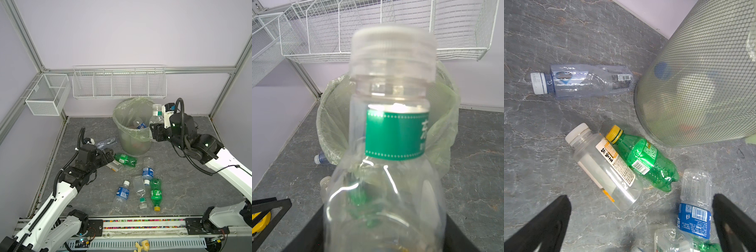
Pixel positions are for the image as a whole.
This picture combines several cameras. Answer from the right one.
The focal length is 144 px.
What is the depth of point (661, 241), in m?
0.260
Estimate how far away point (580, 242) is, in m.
0.230
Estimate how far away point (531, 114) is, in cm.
24.5
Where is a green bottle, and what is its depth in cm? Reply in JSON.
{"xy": [646, 159], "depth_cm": 26.0}
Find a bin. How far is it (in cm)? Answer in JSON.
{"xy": [707, 84], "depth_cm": 19.4}
